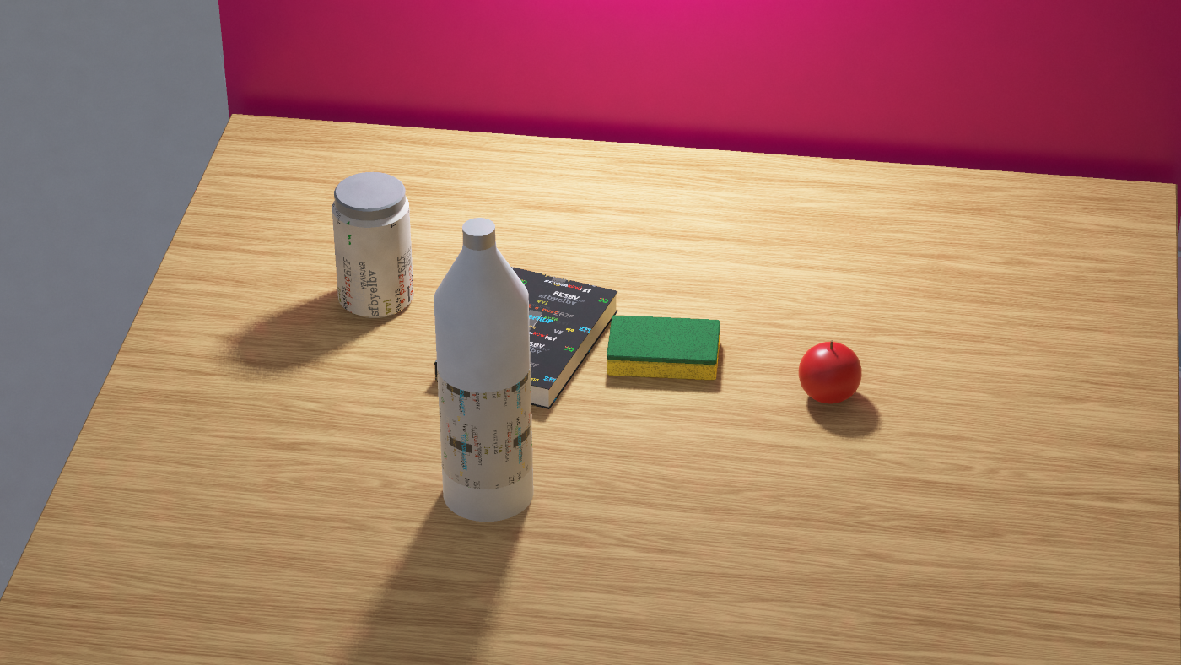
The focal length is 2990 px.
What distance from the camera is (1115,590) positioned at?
2780 millimetres

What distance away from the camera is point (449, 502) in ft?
9.45

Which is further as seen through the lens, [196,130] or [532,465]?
[196,130]

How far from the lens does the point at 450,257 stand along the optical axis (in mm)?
3235

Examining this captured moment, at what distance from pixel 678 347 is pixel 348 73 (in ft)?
2.06

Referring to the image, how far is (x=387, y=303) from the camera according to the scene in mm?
3130

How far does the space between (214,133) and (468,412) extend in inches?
88.32

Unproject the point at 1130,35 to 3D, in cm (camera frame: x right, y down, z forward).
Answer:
(59.2, -32.5, 327.0)

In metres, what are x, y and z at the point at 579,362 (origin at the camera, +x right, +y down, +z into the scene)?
(-0.012, 0.031, 3.073)

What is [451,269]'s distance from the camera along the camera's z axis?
108.17 inches

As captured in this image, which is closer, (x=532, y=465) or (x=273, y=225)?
(x=532, y=465)

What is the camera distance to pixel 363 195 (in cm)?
308.4

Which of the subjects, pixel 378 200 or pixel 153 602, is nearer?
pixel 153 602

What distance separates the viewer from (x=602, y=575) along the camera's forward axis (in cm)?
280.3

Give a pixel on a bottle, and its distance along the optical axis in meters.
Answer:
[484, 381], 2.772 meters

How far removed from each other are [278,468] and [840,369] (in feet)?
1.86

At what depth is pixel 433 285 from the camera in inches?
125.70

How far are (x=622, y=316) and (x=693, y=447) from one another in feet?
0.67
